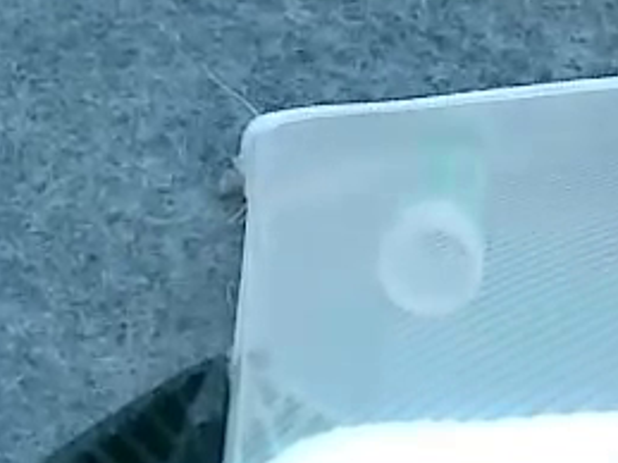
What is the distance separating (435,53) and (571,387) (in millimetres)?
86

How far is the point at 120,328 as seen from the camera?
264 mm

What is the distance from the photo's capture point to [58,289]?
0.264 metres

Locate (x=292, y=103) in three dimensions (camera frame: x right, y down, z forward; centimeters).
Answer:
(-0.4, -3.1, 26.5)

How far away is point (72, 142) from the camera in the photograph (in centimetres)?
26.5

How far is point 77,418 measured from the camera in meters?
0.264

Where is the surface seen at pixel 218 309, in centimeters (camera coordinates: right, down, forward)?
(-2.2, 1.9, 26.5)

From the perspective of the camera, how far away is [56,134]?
26.5 cm

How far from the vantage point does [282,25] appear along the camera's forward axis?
10.46 inches

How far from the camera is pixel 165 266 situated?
0.264m

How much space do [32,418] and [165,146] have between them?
0.075 metres

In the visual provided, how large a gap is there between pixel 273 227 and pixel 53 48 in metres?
0.071

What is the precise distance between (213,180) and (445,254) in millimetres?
59

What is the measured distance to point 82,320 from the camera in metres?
0.264

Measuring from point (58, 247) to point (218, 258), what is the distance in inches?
1.57

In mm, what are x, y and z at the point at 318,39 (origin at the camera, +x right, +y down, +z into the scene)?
(2, -47, 266)

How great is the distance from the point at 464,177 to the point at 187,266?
70 millimetres

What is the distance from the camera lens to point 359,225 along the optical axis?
25.6 centimetres
